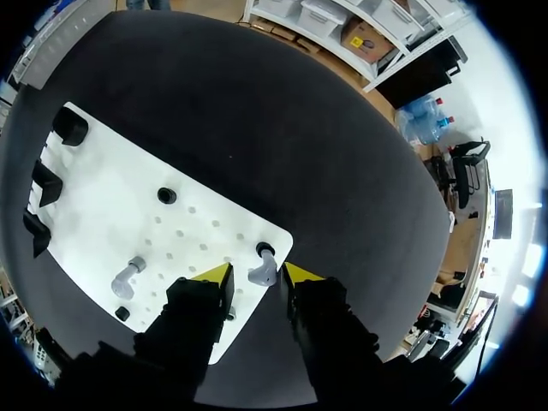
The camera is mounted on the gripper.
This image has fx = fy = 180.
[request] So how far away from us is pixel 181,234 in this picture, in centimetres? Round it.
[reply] Around 12 centimetres.
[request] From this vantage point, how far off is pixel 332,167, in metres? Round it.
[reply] Around 0.15 metres.
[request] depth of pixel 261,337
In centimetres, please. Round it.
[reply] Around 13 centimetres.
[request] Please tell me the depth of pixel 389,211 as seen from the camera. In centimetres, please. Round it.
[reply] Around 17 centimetres.
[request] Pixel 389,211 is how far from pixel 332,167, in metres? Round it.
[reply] Around 0.09 metres.
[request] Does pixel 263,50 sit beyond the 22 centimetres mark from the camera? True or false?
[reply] False.
